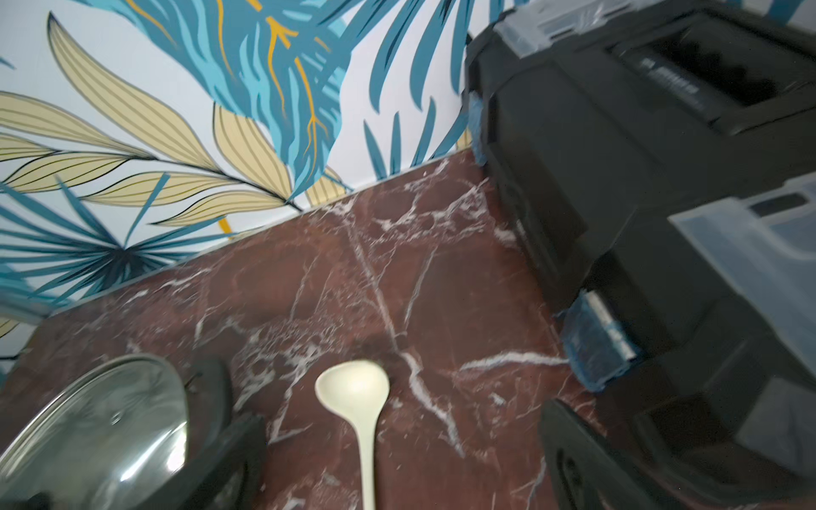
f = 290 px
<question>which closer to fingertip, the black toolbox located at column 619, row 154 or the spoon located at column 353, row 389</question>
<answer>The black toolbox.</answer>
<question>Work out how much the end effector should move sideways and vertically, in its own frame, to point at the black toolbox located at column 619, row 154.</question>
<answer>Right: 13.4 cm, up: 5.9 cm.</answer>
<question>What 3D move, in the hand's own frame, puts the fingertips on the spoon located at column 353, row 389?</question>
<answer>Left: 5.2 cm, down: 17.2 cm, forward: 14.9 cm.</answer>
